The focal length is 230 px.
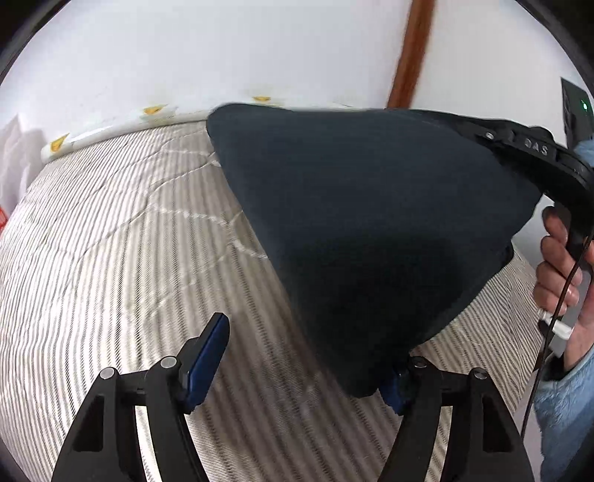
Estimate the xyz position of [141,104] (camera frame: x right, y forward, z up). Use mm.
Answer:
(-317, 309, 313)

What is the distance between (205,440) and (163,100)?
53.3 centimetres

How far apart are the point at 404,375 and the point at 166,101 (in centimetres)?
54.6

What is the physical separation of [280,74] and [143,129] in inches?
12.29

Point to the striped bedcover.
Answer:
(111,260)

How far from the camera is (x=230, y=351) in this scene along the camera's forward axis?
106 mm

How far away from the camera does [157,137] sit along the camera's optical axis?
28.6 centimetres

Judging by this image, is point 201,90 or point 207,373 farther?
point 201,90

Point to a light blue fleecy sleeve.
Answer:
[564, 408]

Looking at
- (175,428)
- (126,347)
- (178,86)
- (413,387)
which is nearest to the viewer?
(175,428)

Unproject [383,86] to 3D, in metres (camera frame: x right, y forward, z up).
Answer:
(0.252, 0.471, 0.481)

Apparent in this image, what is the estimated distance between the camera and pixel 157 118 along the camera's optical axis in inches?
12.40

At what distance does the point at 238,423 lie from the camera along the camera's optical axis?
8.3cm

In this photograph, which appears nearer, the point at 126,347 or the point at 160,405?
the point at 160,405

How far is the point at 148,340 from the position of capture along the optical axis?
0.10 m

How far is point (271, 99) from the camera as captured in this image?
423mm

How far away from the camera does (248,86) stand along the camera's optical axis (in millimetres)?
384

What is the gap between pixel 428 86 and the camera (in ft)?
1.43

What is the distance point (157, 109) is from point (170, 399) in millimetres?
485
